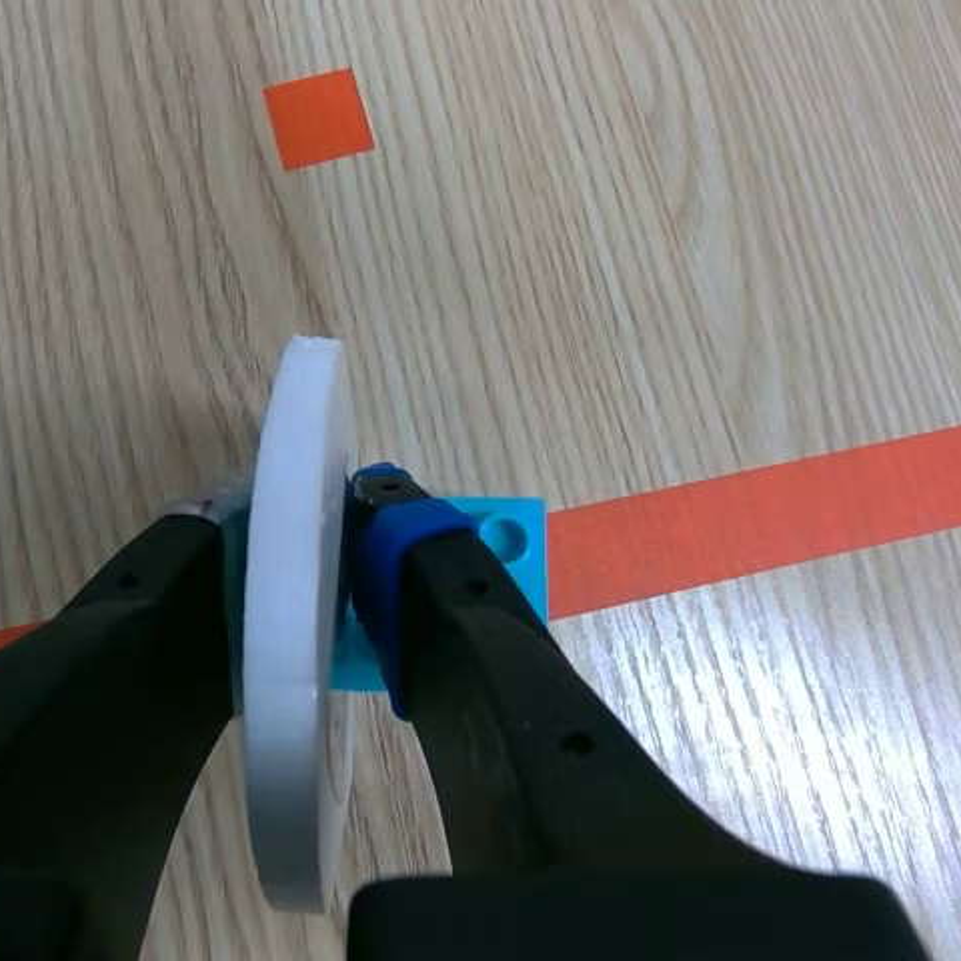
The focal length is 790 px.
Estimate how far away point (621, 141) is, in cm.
17.0
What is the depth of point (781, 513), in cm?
15.7
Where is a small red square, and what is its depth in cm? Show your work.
Pixel: (315, 111)
Opposite edges: (272, 130), (363, 106)
Apparent span = √((363 - 272)² + (130 - 106)²) = 94 px
True span ≈ 2.0 cm
Depth = focal length × true span / apparent span = 790 × 2.0 / 94 = 16.8 cm
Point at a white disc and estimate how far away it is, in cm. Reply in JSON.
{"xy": [297, 721], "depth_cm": 7.5}
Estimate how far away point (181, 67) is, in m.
0.17
